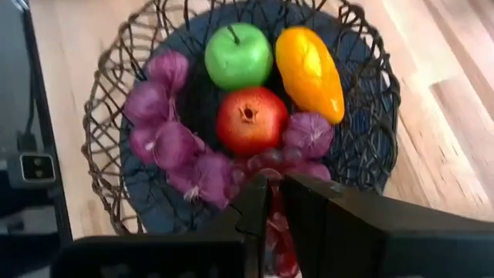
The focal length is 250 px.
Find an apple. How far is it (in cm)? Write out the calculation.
Location: (239, 54)
Opposite edges: (204, 61), (271, 50)
Span in pixels = sqrt((271 - 204)**2 + (61 - 50)**2) = 68 px
True span ~ 7.5 cm
Depth = focal length * true span / span in pixels = 250 * 7.5 / 68 = 27.6 cm
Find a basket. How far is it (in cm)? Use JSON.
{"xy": [148, 208], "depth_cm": 34.6}
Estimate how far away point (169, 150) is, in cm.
25.4
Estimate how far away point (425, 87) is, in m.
0.303
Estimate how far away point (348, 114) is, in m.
0.267
